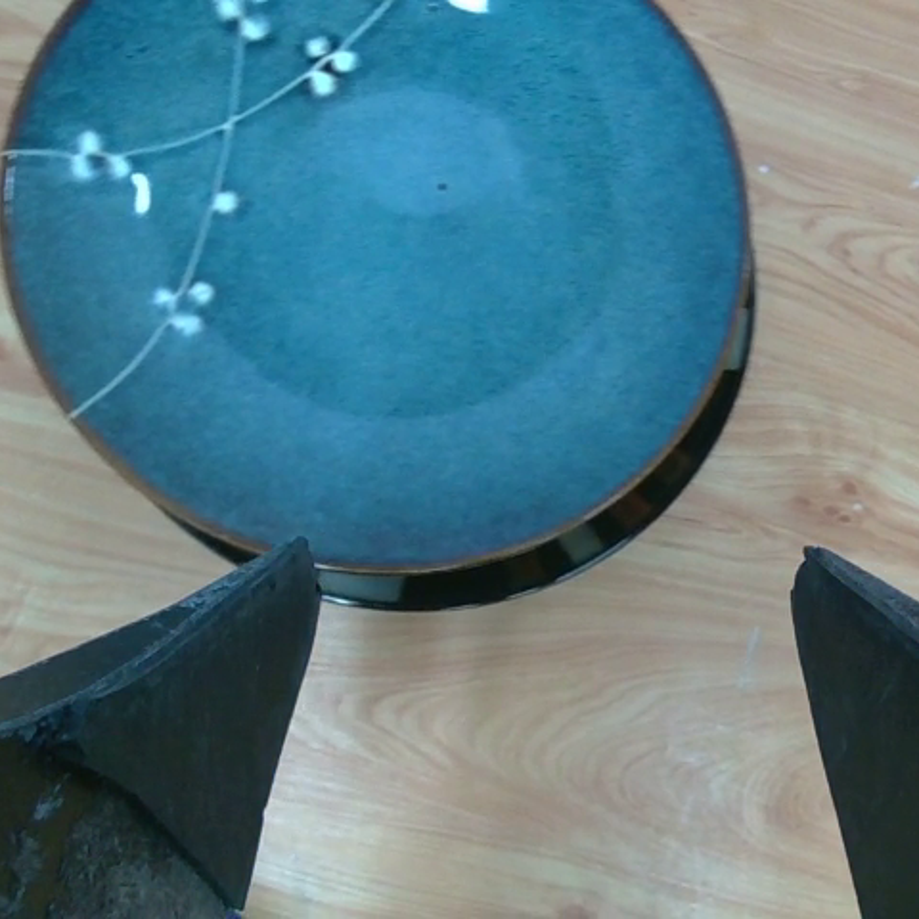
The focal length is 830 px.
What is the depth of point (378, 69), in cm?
26.0
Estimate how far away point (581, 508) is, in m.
0.233
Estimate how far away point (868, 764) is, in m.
0.114
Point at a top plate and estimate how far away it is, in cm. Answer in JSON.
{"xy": [393, 381], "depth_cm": 24.7}
